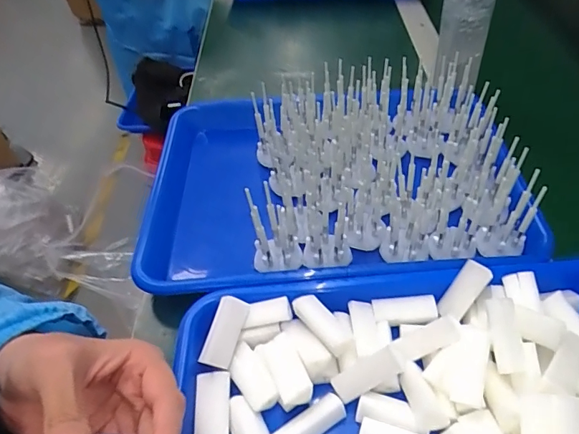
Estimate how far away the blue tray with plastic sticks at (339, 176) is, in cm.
40.9
